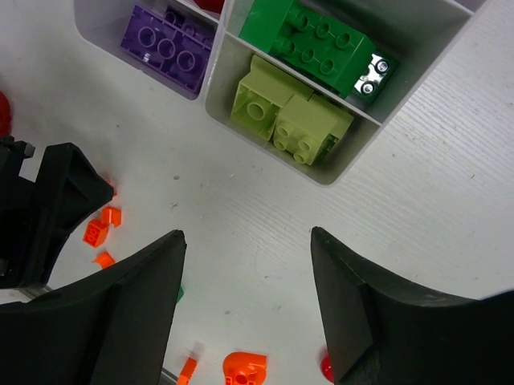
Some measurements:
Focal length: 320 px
what sideways move puts the gripper in line with the orange brick at (x=97, y=232), in centimeters? Tell me briefly.
Answer: Around 15.2 centimetres left.
Gripper aimed at the green brick at (x=309, y=127), within 2 centimetres?
Answer: nope
What is the depth gap between the gripper fingertips and the green brick at (x=309, y=127), along the approach direction only, in centimeters? Tell me briefly.
Answer: About 6.9 centimetres along the axis.
Would the hand remain short of the orange brick at (x=97, y=232) following a 4 centimetres forward move along its axis?
Answer: yep
Tell me the sideways distance I'd have to cover to line up with the purple brick at (x=156, y=42). [centimeters] Tell me briefly.
Answer: About 6.4 centimetres left.
